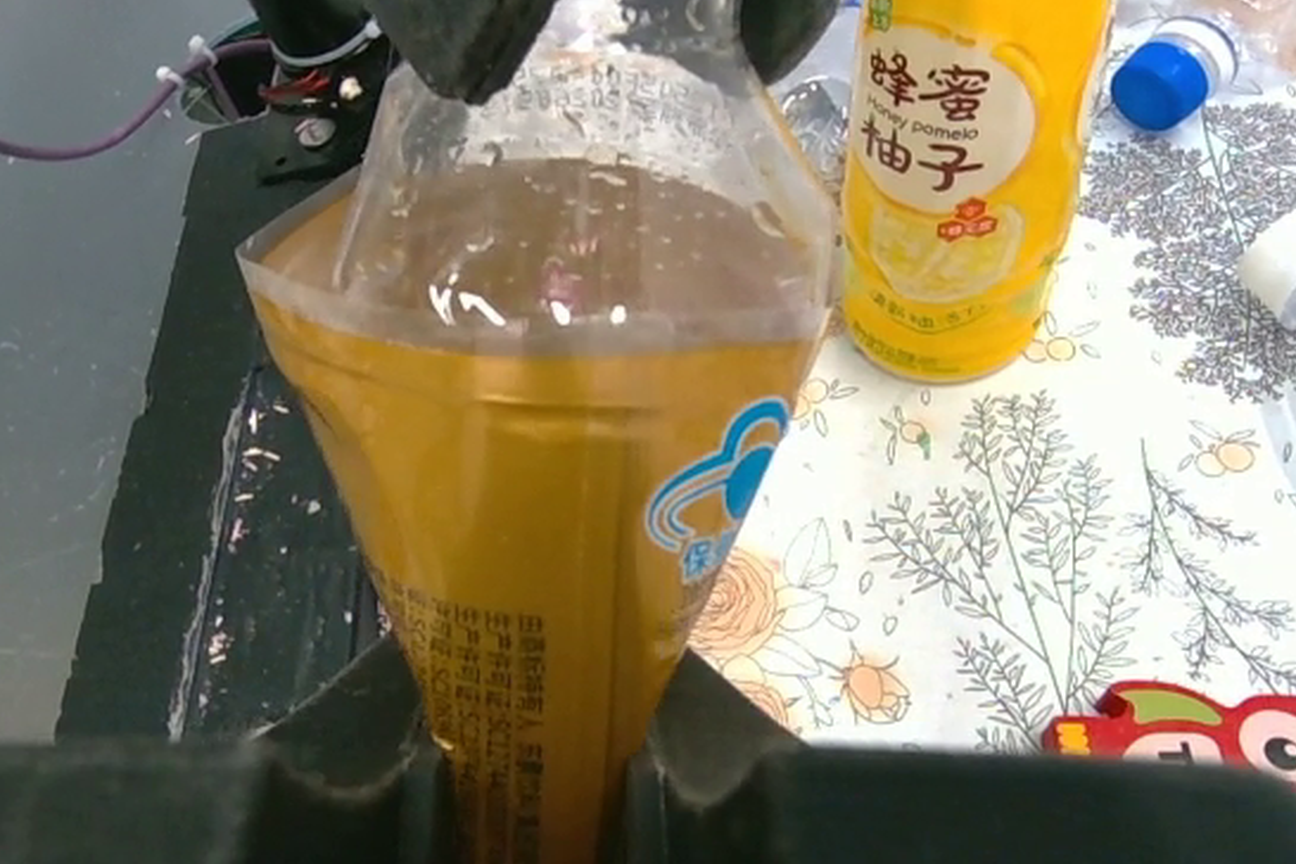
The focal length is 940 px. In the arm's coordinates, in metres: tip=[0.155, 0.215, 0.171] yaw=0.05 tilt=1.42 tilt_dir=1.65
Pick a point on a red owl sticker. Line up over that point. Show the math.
Red owl sticker: pixel (1150, 722)
Where the gripper would land: (542, 581)
Gap right in the picture ≈ 0.127 m
Gap up in the picture ≈ 0.005 m (measured in the arm's xy plane; from this camera angle, the point appears below the landing spot)
Picture right, in the arm's axes = (cos(yaw), sin(yaw)) = (cos(0.05), sin(0.05)) = (0.999, 0.050)
Picture up, in the arm's axes = (-sin(yaw), cos(yaw)) = (-0.050, 0.999)
Move = gap right · picture right + gap up · picture up = 0.127 · (0.999, 0.050) + 0.005 · (-0.050, 0.999) = (0.127, 0.011) m
Target = tip + move = (0.155, 0.215) + (0.127, 0.011) = (0.282, 0.226) m
Distance to move = √(0.127² + 0.011²) = 0.127 m
Lined up to begin with (within 0.02 m)? 0.127 ≥ 0.02, so no
